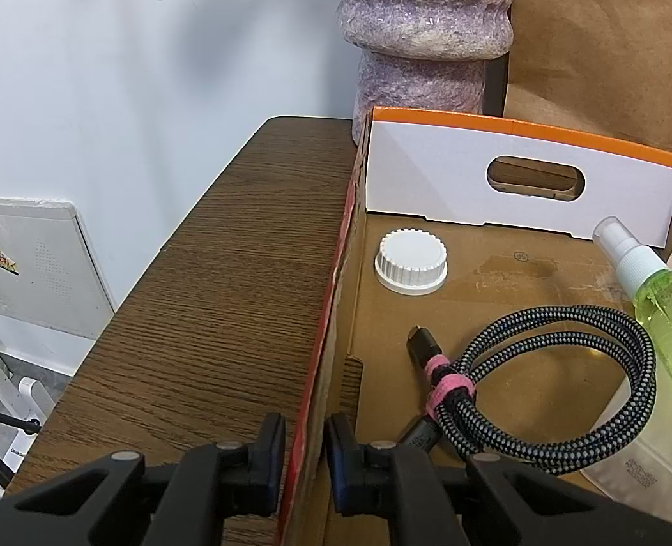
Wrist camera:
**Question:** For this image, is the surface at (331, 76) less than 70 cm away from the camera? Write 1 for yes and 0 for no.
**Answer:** 1

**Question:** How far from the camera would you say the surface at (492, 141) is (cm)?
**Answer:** 27 cm.

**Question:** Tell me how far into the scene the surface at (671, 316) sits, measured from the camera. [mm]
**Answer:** 150 mm.

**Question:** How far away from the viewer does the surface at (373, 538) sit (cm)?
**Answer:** 15 cm.

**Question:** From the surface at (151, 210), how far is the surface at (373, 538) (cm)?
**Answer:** 55 cm.

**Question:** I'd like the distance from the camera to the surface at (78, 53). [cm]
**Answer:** 47 cm.

